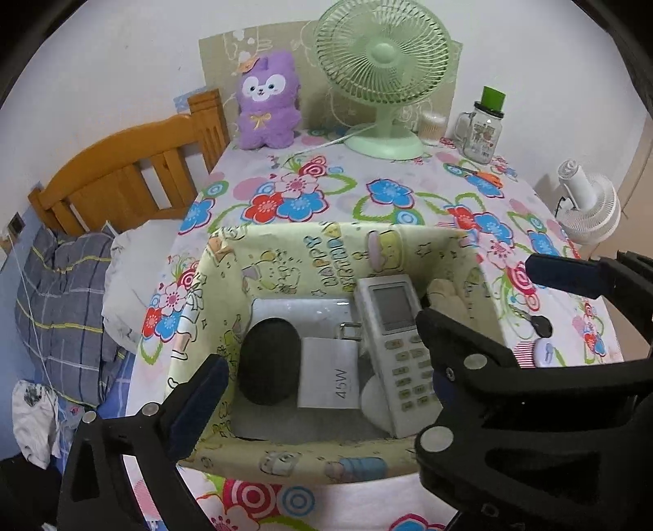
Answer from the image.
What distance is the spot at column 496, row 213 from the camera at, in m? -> 0.341 meters.
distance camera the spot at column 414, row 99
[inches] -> 12.3 inches.
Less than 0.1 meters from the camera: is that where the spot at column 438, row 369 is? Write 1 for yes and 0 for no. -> 1
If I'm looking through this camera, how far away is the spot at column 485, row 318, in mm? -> 136 millimeters.
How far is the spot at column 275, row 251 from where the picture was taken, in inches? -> 7.3 inches.
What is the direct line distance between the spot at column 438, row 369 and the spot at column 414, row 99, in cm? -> 42.3 centimeters.
